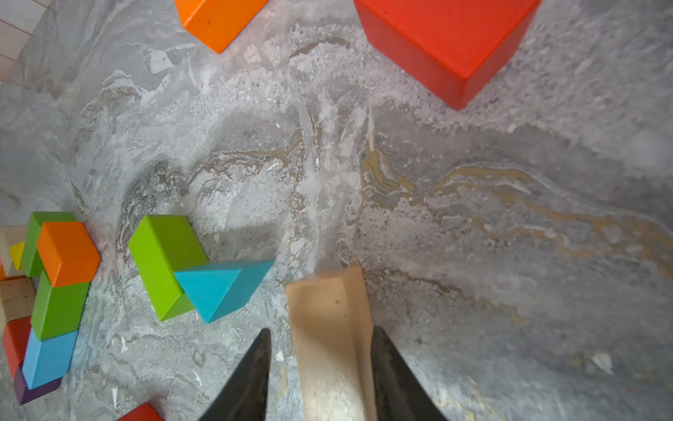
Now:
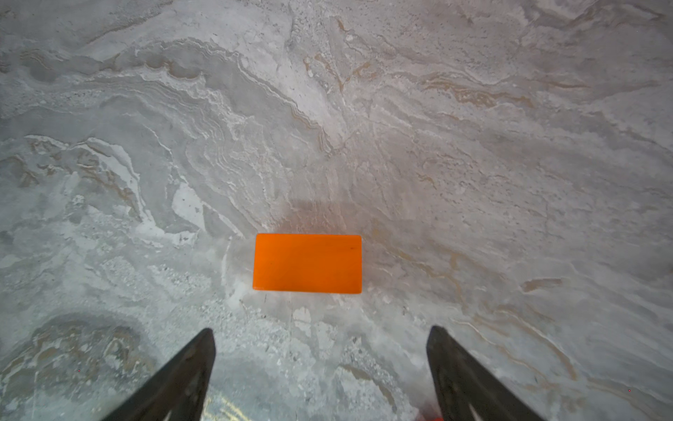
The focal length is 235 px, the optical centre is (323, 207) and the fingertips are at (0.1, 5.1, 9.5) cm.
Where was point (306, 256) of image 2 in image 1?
out of view
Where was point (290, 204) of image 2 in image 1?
out of view
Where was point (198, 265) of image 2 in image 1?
[178, 89]
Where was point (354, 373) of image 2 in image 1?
[303, 52]
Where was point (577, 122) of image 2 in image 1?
out of view
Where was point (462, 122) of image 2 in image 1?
out of view
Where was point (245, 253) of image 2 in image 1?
[200, 51]
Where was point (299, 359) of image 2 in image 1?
[260, 82]
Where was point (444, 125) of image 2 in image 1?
out of view
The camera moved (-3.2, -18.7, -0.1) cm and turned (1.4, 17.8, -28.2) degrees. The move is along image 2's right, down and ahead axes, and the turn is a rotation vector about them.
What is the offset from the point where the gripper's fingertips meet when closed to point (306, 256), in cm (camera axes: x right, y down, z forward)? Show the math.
In image 1: out of view, so can't triangulate
Depth ≈ 13.0 cm
Right of the camera ≈ -0.9 cm
Down from the camera ≈ 2.5 cm
From the fingertips = (right, down, depth) − fingertips = (-0.9, 2.5, 13.0) − (0.1, 5.1, 9.5) = (-1.0, -2.6, 3.5) cm
Between the fingers? no
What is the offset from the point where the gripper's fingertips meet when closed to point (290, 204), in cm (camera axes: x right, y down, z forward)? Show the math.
In image 1: out of view, so can't triangulate
Depth ≈ 16.6 cm
Right of the camera = (x − centre x) × depth / focal length = (290 − 323) × 16.6 / 235 = -2.3 cm
Down from the camera = (y − centre y) × depth / focal length = (204 − 207) × 16.6 / 235 = -0.2 cm
From the fingertips = (right, down, depth) − fingertips = (-2.3, -0.2, 16.6) − (0.1, 5.1, 9.5) = (-2.4, -5.3, 7.1) cm
Between the fingers? no
